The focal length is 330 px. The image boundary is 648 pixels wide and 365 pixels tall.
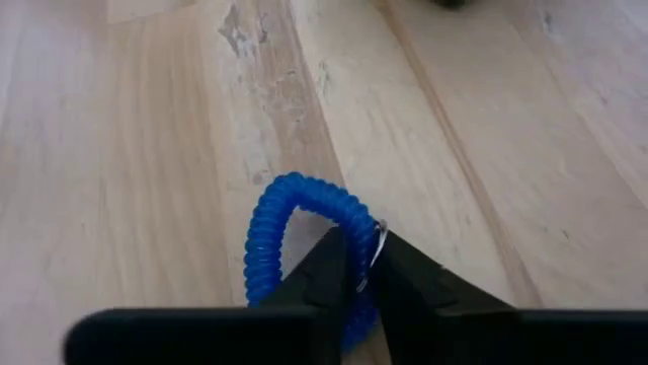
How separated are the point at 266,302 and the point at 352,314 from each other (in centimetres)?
4.2

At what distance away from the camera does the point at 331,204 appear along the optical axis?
103mm

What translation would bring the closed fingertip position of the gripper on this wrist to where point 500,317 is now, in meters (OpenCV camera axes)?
(0.010, -0.003, -0.072)

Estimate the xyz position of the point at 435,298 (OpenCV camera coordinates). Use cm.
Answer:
(2.0, 2.1, 6.0)

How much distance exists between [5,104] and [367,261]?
0.177 meters

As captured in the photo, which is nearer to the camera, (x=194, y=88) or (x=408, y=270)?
(x=408, y=270)

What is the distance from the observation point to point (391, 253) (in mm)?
81

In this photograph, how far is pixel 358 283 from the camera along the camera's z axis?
9.6cm

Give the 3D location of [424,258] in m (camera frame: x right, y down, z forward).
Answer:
(0.023, 0.017, 0.078)

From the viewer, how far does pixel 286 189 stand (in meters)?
0.107

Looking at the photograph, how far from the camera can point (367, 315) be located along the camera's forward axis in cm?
9.5

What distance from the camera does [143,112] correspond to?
14.4cm

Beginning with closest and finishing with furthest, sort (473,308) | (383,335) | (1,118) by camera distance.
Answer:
(473,308), (383,335), (1,118)

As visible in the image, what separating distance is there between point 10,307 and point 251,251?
93 mm

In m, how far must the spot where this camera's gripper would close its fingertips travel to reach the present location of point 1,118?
0.167

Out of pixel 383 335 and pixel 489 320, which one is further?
pixel 383 335

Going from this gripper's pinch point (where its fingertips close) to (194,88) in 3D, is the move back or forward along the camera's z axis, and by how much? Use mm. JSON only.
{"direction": "forward", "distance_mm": 37}

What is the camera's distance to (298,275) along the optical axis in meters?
0.070

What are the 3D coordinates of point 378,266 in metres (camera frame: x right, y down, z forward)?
(0.014, 0.022, 0.087)

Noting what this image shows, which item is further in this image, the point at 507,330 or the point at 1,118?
the point at 1,118

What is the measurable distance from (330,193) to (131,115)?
0.331 ft

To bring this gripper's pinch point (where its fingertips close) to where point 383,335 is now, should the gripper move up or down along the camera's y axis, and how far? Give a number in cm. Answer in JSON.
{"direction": "down", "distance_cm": 2.8}

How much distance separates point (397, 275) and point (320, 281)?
0.017 meters

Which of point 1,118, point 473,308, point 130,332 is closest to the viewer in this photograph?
point 130,332

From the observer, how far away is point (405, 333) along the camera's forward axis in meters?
0.070

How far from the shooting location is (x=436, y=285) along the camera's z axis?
0.065 m
